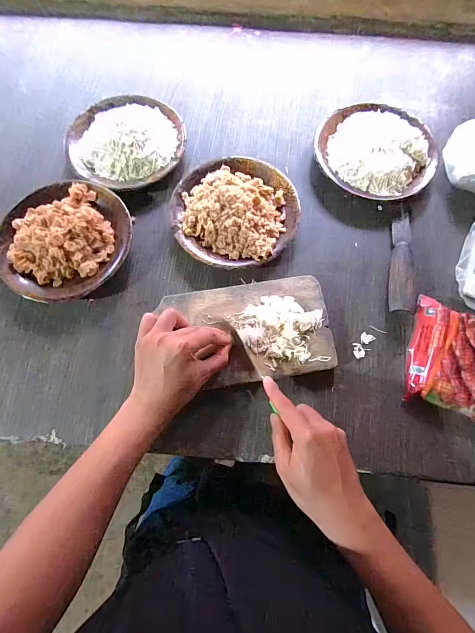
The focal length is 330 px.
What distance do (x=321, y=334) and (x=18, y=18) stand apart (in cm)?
83.5

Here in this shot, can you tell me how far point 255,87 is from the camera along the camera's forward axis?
587 millimetres

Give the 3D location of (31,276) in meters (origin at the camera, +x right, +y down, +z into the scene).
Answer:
(-0.284, -0.054, 0.457)

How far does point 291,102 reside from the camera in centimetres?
57.9

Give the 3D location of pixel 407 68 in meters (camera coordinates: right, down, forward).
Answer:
(0.308, -0.451, 0.604)

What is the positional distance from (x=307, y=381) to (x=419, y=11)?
27.60 inches

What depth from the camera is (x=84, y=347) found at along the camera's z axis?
0.448 m

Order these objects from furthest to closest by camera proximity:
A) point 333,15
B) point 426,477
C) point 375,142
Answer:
point 333,15 → point 375,142 → point 426,477

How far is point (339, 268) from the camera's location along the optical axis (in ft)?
1.596

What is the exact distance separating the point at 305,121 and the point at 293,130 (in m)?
0.028

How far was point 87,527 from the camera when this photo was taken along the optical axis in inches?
12.26

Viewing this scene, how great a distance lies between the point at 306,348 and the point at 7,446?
1352 millimetres

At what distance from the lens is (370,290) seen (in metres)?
0.476

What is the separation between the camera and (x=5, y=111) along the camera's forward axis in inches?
22.54

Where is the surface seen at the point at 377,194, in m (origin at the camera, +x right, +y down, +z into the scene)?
(0.210, -0.183, 0.497)

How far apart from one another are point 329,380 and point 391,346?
3.94 inches

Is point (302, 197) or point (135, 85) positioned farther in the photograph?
point (135, 85)

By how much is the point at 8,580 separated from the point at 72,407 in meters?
0.185

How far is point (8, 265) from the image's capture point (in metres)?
0.457

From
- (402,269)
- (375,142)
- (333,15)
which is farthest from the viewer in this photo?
(333,15)

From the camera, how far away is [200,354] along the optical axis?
371 millimetres

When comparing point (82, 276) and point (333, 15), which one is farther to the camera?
point (333, 15)

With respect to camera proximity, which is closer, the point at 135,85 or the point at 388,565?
the point at 388,565
